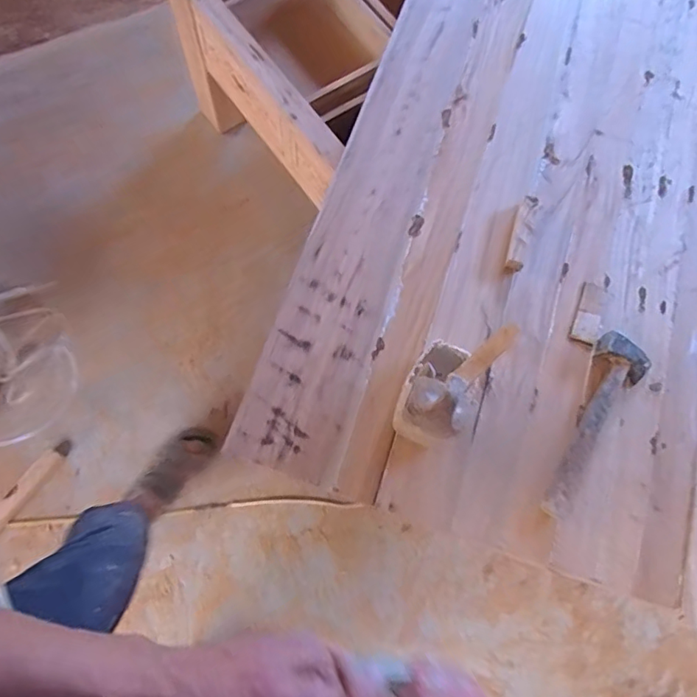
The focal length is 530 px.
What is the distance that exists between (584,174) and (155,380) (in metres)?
1.100

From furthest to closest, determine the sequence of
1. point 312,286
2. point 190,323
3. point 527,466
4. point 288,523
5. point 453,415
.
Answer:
point 190,323 → point 288,523 → point 312,286 → point 527,466 → point 453,415

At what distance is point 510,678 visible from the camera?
3.921ft

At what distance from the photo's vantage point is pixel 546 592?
1.249m

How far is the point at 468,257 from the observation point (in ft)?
3.102

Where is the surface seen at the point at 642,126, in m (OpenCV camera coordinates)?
(0.596, -0.449, 1.067)

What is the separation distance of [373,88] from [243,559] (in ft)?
3.528

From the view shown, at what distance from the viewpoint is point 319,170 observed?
117.9 cm

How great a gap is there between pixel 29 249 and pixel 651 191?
5.304 ft

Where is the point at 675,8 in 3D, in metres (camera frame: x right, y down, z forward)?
(0.731, -0.761, 1.180)

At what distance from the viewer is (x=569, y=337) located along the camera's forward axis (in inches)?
35.59

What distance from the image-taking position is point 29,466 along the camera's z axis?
4.143 ft

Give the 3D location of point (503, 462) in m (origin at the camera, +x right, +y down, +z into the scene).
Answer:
(0.244, 0.179, 0.830)

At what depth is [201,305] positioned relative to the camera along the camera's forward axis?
55.88 inches

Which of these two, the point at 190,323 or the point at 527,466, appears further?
the point at 190,323

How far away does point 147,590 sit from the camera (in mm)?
1192

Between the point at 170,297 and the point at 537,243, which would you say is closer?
the point at 537,243

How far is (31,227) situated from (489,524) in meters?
1.503

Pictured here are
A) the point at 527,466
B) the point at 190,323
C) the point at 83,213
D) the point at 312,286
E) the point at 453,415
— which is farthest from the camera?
the point at 83,213

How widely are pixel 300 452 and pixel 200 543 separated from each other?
0.584m

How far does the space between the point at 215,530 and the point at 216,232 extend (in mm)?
812

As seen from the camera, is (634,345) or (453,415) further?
(634,345)

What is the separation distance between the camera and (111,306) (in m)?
1.406
